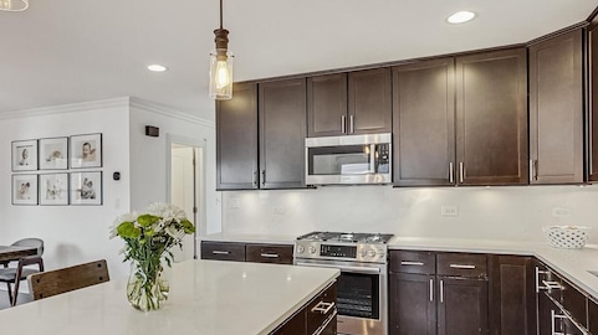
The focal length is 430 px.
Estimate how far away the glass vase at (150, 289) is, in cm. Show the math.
Edges: (136, 267), (136, 309)
Actual span ≈ 15.2 cm
Span in the image = 309 - 267 = 42 px
Depth = focal length * actual span / span in the image = 430 * 15.2 / 42 = 155.6 cm
